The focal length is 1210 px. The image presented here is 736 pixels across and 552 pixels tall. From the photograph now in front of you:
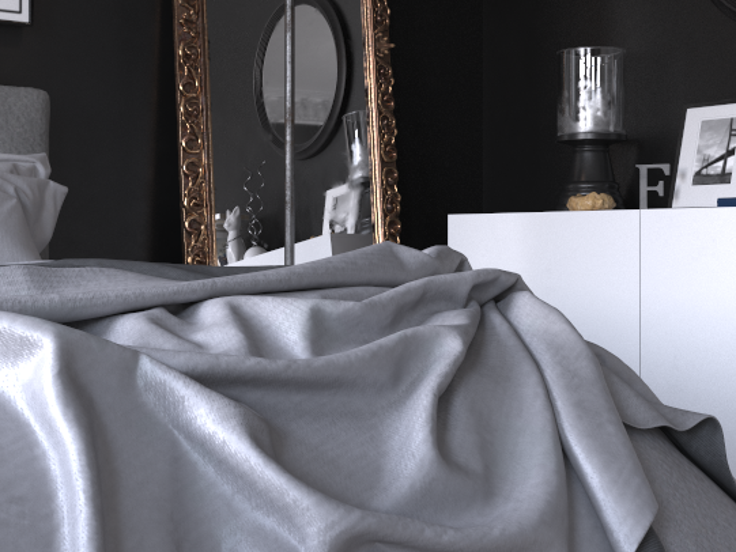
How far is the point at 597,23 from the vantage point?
481 cm

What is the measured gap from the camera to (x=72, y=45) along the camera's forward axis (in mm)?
4202

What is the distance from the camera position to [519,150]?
5.18 meters

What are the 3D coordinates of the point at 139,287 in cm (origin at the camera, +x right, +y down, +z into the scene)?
(-33, 2, 175)

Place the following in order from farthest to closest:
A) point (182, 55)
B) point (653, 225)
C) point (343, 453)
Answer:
1. point (182, 55)
2. point (653, 225)
3. point (343, 453)

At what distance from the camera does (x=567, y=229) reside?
406 cm

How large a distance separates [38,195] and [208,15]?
118cm

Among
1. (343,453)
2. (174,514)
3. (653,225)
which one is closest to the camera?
(174,514)

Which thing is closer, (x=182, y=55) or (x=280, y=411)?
(x=280, y=411)

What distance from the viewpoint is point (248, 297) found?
5.87 ft

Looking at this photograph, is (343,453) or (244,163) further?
(244,163)

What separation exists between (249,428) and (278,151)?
3.21 meters

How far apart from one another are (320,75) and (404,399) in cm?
321

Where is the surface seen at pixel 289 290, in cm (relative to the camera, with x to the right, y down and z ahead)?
(-13, 2, 193)

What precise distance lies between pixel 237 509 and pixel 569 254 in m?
2.75

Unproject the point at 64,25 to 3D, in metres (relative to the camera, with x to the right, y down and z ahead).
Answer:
(-1.07, -0.88, 4.18)

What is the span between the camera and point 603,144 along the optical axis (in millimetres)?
4557

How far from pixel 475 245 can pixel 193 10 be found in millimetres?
1346

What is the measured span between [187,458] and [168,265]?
0.79 m

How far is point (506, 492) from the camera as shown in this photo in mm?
1634

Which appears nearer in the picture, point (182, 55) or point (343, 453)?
point (343, 453)

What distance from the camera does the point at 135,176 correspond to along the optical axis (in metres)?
4.36

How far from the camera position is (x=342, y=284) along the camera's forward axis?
2.02 meters
